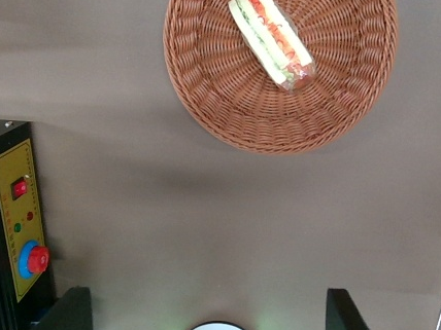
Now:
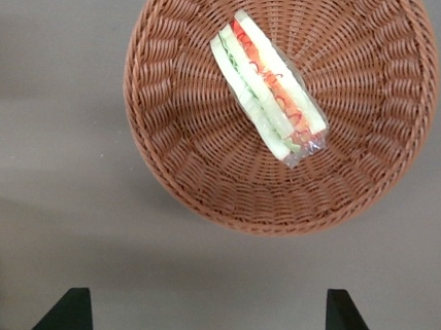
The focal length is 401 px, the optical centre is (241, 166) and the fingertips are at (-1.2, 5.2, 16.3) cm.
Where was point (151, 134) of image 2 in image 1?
[183, 73]
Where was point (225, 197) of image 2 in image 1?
[236, 125]
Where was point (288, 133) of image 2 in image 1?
[285, 65]
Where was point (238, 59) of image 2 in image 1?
[249, 14]
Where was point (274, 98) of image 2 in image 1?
[275, 41]
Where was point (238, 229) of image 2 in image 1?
[246, 148]
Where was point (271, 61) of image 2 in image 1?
[274, 15]
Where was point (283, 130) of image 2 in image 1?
[282, 62]
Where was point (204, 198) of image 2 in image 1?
[221, 124]
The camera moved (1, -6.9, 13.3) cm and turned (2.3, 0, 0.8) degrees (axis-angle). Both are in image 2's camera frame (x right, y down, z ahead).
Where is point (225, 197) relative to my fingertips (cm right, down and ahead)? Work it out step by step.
Match in image 1: (236, 125)
Lens distortion: small
Without the rotation = (236, 125) rotated by (-2.3, 0, -0.8) degrees = (236, 141)
Shift in y = 141 - 197 = -56 px
Pixels from centre = 141 - 166 = -25 px
Depth = (focal length · move down - pixels from centre · move ahead) / shift = (401 · (-6.9) - (-25) · 13.3) / (-56) = (-2766.9 - (-332.5)) / (-56) = -2434.4 / (-56) = 43.5 cm
Right of the camera = (x - centre x) · depth / focal length = (225 - 241) · 43.5 / 401 = -1.7 cm
Down from the camera = (y - centre y) · depth / focal length = (197 - 166) · 43.5 / 401 = 3.4 cm
From the fingertips = (right, down, depth) - fingertips = (-1.7, 3.4, 43.5) - (-1.2, 5.2, 16.3) = (-0.5, -1.8, 27.2) cm
Is that point where the fingertips would close? no
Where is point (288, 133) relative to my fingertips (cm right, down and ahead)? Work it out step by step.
Match in image 1: (285, 65)
Lens distortion: small
Without the rotation = (285, 65) rotated by (-2.3, 0, -0.8) degrees = (283, 81)
Shift in y = 81 - 133 = -52 px
Pixels from centre = 81 - 166 = -85 px
Depth = (focal length · move down - pixels from centre · move ahead) / shift = (401 · (-6.9) - (-85) · 13.3) / (-52) = (-2766.9 - (-1130.5)) / (-52) = -1636.4 / (-52) = 31.5 cm
Right of the camera = (x - centre x) · depth / focal length = (288 - 241) · 31.5 / 401 = 3.7 cm
Down from the camera = (y - centre y) · depth / focal length = (133 - 166) · 31.5 / 401 = -2.6 cm
From the fingertips = (right, down, depth) - fingertips = (3.7, -2.6, 31.5) - (-1.2, 5.2, 16.3) = (4.9, -7.8, 15.2) cm
Is that point where the fingertips would close? no
